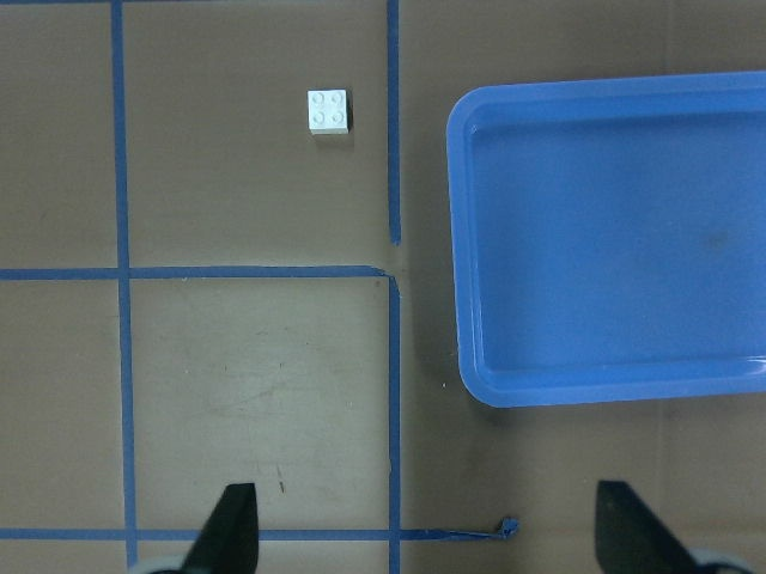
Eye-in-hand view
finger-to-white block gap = 37.8 centimeters
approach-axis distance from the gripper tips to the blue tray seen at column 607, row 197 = 34.3 centimeters
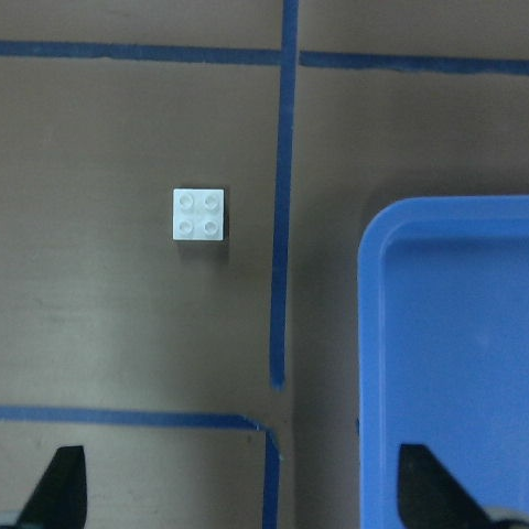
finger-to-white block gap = 19.2 centimeters
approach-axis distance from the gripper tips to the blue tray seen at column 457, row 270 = 18.9 centimeters
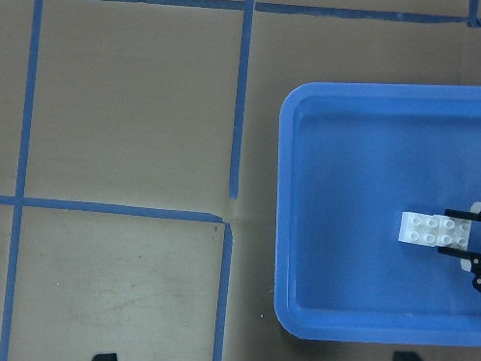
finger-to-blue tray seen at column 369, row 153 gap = 38.0 centimeters
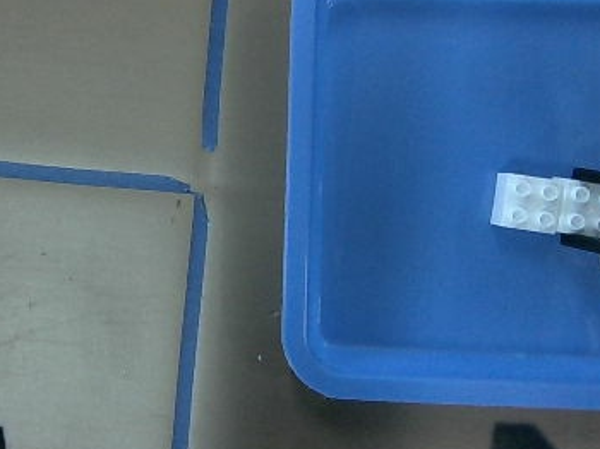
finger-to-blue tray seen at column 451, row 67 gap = 38.2 centimeters
